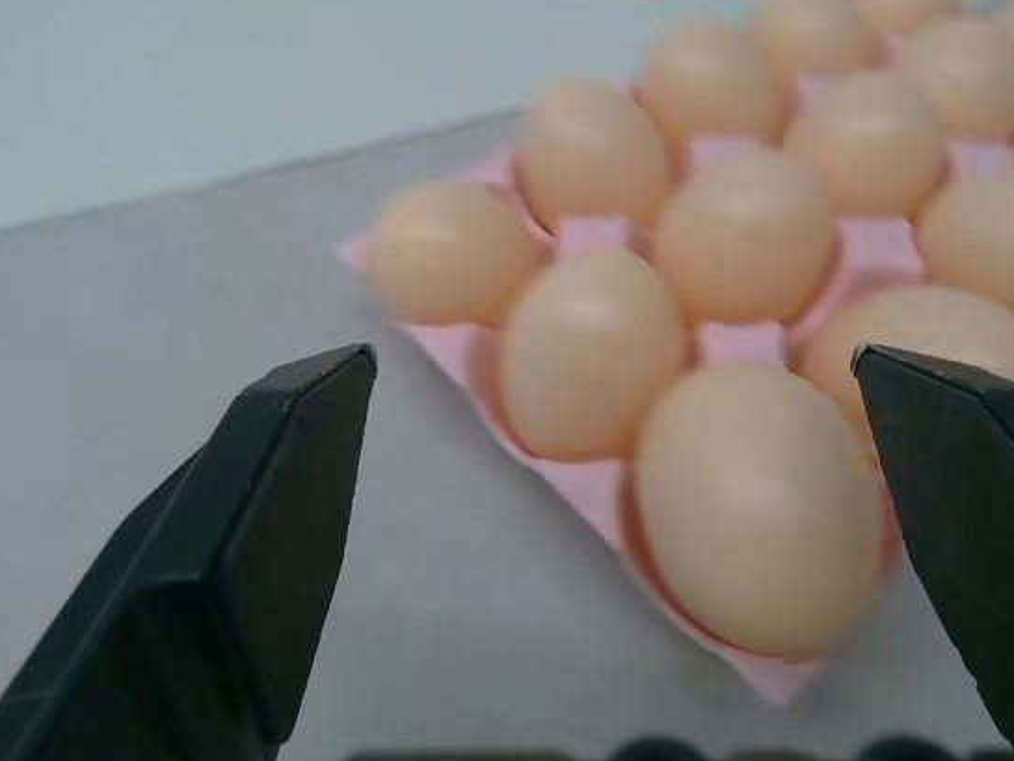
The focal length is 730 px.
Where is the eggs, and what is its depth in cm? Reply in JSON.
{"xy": [758, 505], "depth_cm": 11.3}
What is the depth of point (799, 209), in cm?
15.9
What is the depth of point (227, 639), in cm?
6.1
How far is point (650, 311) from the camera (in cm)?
14.5
